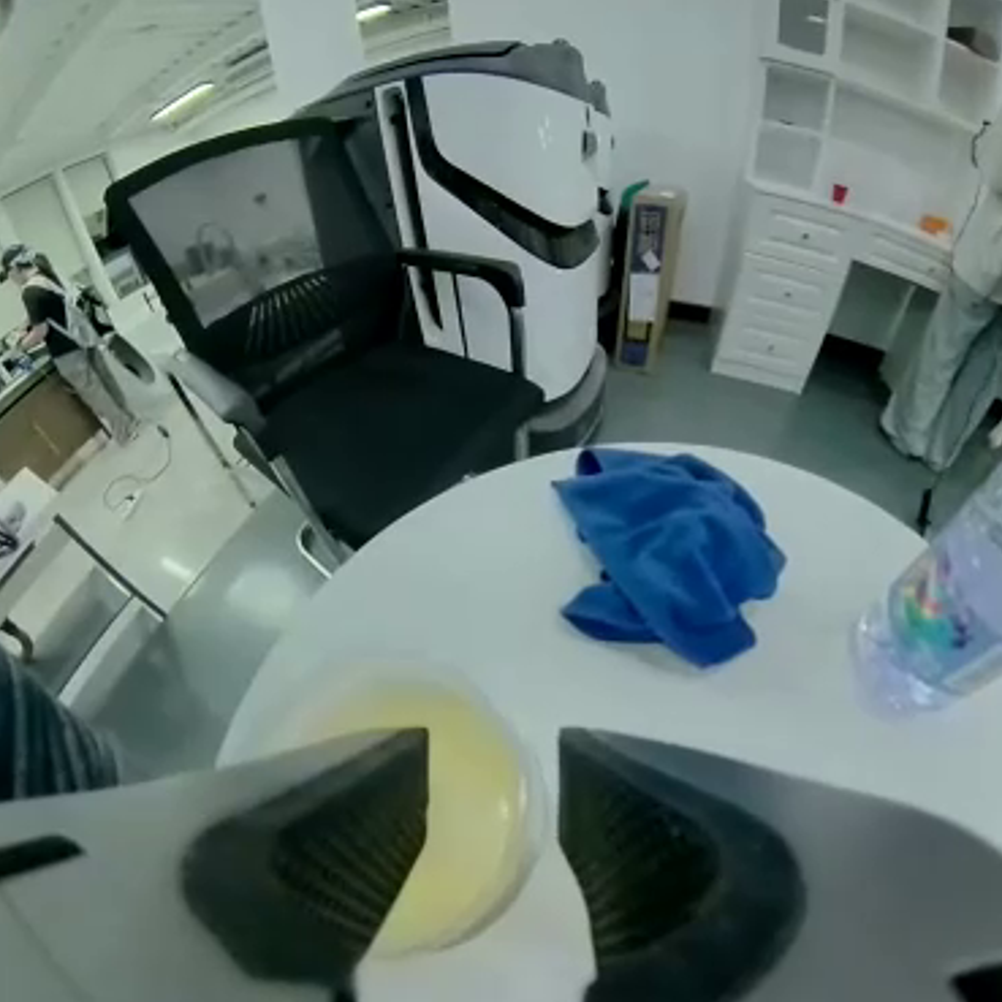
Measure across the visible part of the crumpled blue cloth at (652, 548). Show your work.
Physical size ≈ 11.4 cm
Edge pixels: (574, 527), (778, 584)
Size in pixels = √((778 − 574)² + (584 − 527)²) = 212 px
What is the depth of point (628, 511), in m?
0.222
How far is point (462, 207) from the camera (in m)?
0.710
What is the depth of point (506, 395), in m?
0.751
